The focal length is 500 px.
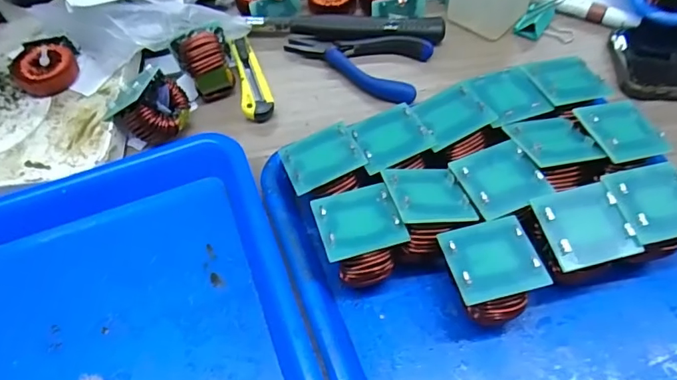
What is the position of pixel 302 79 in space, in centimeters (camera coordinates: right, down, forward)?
(-3.1, -9.6, 42.8)

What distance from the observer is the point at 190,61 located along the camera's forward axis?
0.39 metres

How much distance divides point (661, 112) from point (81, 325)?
0.45 metres

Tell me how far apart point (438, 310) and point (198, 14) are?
29.8 centimetres

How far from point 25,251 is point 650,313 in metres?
0.40

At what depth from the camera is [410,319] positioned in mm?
294

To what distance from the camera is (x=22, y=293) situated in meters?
0.33

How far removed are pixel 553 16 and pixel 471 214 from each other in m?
0.28

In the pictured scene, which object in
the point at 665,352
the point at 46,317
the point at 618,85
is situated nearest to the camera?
the point at 665,352

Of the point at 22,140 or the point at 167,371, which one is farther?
the point at 22,140

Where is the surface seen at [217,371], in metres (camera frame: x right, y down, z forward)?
(-0.070, 0.104, 0.285)

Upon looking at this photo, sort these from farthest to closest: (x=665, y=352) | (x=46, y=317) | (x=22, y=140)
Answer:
(x=22, y=140), (x=46, y=317), (x=665, y=352)

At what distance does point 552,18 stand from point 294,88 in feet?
0.81

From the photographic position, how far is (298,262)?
28.9 centimetres

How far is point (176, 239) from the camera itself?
341 mm

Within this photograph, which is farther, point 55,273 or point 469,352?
point 55,273

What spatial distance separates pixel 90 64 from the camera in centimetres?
40.8

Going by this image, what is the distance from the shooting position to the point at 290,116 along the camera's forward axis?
40.7cm

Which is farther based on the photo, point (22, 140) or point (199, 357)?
point (22, 140)

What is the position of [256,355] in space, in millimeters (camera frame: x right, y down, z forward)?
(-48, 96, 288)

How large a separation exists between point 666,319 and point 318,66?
1.039 ft

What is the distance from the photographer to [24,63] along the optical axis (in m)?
0.39

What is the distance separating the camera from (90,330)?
1.005ft
